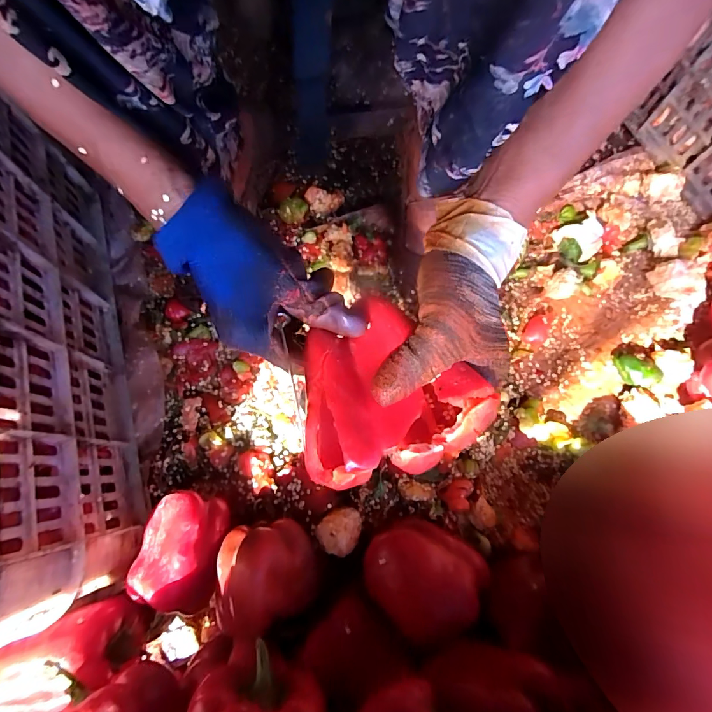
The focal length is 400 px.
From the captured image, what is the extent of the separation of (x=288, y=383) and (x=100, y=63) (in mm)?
308

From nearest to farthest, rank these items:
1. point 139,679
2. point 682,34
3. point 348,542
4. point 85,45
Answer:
point 85,45, point 682,34, point 139,679, point 348,542

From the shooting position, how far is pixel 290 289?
0.826ft

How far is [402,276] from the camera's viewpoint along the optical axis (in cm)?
46.8

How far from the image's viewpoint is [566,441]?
427 mm

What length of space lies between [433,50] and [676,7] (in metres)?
0.134

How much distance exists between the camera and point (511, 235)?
0.243 metres

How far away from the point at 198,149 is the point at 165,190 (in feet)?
0.256

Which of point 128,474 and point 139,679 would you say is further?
point 128,474

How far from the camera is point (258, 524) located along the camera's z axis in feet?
1.256

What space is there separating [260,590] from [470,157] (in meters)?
0.345

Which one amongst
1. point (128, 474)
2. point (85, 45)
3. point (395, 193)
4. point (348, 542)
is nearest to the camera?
point (85, 45)

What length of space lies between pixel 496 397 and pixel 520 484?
240 millimetres

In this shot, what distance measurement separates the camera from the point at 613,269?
45.9cm

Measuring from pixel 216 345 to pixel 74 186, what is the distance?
10.10 inches

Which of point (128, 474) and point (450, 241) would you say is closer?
point (450, 241)

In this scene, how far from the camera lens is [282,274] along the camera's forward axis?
25.0cm

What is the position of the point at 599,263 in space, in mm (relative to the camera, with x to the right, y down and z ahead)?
(283, -107, 464)

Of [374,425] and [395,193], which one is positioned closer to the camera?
[374,425]

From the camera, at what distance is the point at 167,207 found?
0.242 m

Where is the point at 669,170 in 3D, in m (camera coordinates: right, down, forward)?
(0.393, -0.232, 0.500)

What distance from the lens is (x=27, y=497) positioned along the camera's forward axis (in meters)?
0.281

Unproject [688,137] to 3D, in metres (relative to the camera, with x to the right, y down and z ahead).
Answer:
(0.413, -0.271, 0.494)
